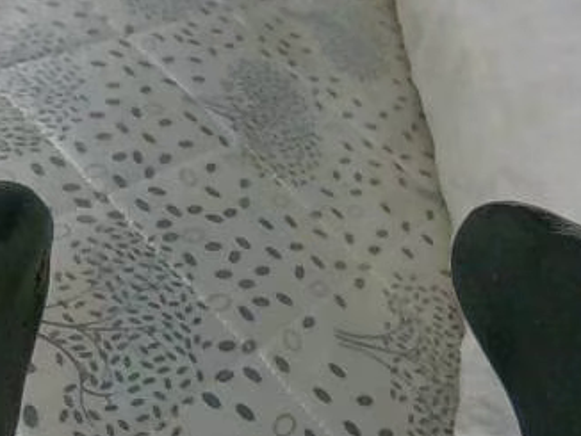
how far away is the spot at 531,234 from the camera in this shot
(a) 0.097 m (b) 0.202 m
a

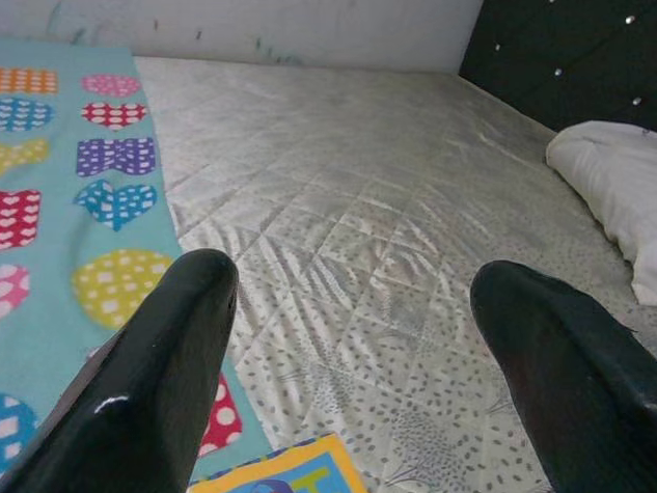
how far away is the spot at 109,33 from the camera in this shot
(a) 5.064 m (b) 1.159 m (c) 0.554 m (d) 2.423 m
b

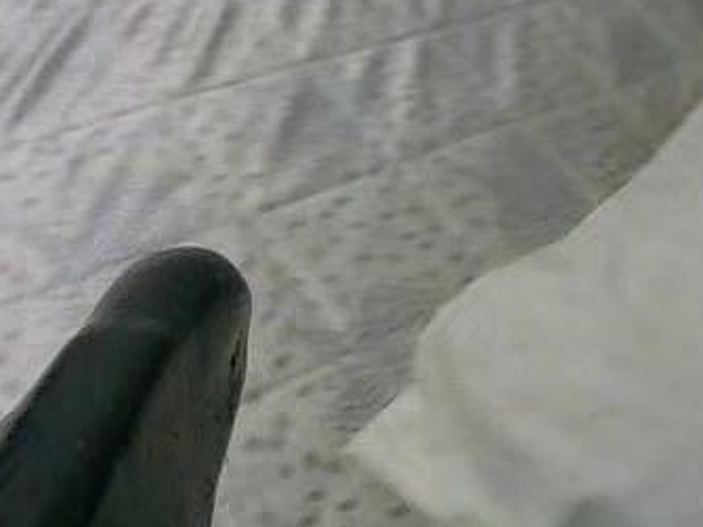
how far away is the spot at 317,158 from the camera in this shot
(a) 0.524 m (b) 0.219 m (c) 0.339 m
a

